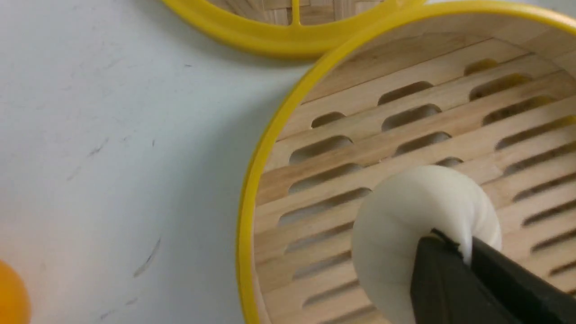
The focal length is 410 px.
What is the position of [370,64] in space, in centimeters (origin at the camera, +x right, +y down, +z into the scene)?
(4.1, -5.3, 21.0)

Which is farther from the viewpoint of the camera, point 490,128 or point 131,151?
point 131,151

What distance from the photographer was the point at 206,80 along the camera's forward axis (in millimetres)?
246

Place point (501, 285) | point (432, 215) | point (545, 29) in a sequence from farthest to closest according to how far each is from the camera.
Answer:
1. point (545, 29)
2. point (432, 215)
3. point (501, 285)

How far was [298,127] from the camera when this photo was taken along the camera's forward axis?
20.9 cm

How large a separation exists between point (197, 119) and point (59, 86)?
0.085 metres

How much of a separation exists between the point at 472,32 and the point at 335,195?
4.29 inches

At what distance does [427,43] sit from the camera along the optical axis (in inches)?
8.29

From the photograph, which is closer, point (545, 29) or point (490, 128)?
point (545, 29)

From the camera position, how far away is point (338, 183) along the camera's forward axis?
210 mm

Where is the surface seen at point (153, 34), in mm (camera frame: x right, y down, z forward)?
(-83, -80, 248)

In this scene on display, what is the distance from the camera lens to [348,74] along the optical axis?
21.0 centimetres

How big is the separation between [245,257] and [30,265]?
0.147m

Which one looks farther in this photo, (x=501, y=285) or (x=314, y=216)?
(x=314, y=216)

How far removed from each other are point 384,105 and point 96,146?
0.552 ft

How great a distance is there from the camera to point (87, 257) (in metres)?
0.238

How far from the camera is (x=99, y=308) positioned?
0.236 metres

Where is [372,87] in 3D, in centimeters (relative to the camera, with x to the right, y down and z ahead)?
(4.3, -4.2, 21.3)

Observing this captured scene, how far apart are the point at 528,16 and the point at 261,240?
0.537ft

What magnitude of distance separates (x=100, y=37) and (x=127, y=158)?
0.249 ft

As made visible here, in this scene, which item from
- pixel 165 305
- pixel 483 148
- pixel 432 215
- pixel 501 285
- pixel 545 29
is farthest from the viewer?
pixel 165 305

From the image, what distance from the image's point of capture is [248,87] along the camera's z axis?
245 millimetres

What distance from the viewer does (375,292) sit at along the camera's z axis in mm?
130
